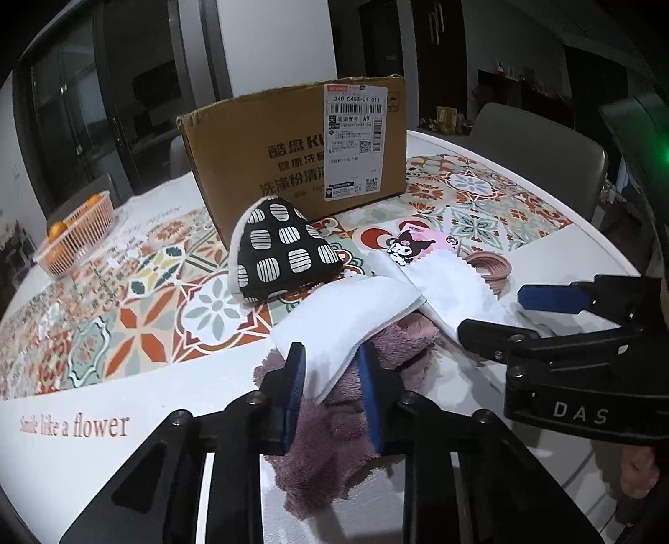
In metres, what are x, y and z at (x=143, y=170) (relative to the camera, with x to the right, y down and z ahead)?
(-2.437, -1.480, 2.434)

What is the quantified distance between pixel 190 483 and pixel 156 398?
133mm

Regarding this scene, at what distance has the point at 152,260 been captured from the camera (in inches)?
10.83

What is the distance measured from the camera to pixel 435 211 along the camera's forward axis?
0.896ft

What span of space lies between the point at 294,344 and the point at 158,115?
3918mm

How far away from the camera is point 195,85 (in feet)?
3.29

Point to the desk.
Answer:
[83,460]

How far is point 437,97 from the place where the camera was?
1912mm

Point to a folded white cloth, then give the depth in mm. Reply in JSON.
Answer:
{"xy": [351, 321], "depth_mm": 129}

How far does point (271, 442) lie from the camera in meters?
0.07

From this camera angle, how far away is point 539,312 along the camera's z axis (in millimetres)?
160

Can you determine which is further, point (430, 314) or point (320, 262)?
point (320, 262)

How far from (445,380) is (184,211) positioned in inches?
16.98

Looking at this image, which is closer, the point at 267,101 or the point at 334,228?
the point at 267,101

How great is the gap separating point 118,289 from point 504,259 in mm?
418

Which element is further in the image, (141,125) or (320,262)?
(141,125)

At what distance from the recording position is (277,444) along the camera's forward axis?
6.5cm

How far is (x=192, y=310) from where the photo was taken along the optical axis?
0.666ft

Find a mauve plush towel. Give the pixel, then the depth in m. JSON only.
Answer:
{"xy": [334, 451], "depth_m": 0.110}

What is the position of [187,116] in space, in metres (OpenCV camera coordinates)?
(-0.114, -0.134, 0.149)
